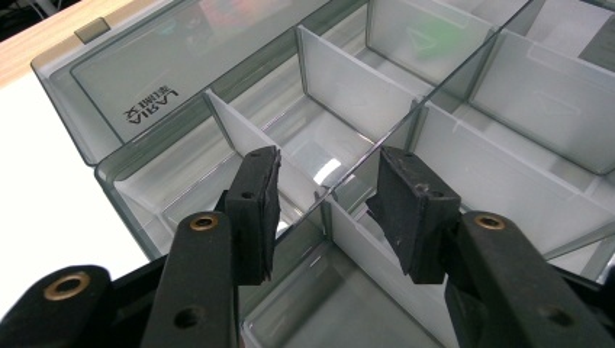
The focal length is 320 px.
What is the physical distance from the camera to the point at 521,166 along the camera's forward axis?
9.3 cm

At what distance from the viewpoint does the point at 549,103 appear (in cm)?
12.4

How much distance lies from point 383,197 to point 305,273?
0.05 metres

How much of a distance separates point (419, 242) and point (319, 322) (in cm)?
6.6

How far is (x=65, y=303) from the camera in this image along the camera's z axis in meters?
0.04

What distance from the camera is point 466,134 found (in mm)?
101

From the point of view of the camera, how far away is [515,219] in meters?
0.11

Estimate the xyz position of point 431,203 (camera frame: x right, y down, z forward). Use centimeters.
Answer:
(2.4, 0.6, 6.1)

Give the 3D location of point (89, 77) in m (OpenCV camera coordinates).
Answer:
(-0.129, -0.057, 0.185)

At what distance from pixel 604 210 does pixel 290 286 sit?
9.9 centimetres

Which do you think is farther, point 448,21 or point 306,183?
point 448,21

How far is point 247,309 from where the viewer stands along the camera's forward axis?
115 mm

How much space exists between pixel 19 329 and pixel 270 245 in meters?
0.04

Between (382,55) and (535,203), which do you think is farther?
(382,55)

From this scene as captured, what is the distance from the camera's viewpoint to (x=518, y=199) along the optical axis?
0.337 feet

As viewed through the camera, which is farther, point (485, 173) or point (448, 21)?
point (448, 21)

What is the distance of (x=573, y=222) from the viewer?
0.09 m
